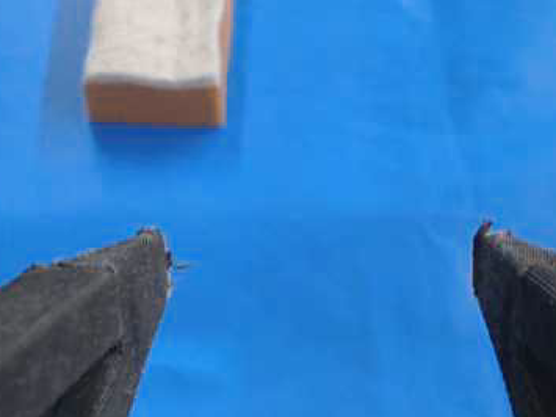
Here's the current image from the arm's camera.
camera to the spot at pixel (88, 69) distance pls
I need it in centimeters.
40.2

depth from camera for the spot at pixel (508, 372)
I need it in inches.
5.8

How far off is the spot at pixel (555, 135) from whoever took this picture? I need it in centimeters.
42.4

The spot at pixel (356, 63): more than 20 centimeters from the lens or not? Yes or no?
yes

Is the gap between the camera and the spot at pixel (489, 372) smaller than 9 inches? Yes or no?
no

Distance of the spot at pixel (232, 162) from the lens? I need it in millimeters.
412

